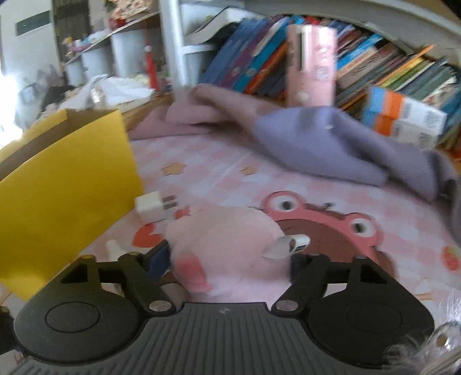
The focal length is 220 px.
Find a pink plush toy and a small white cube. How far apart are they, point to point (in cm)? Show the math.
Pink plush toy: pixel (219, 246), depth ≈ 9.2 cm
Small white cube: pixel (149, 204), depth ≈ 21.4 cm
Offset in the image plane ≈ 7.6 cm
Depth offset = 21.4 − 9.2 = 12.2 cm
Total distance = √(offset in the image plane² + depth offset²) = √(7.6² + 12.2²) = 14.4 cm
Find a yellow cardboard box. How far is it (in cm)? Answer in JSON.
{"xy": [69, 178], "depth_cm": 16.6}
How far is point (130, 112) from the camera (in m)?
0.432
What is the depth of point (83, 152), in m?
0.171
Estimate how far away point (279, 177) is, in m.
0.272
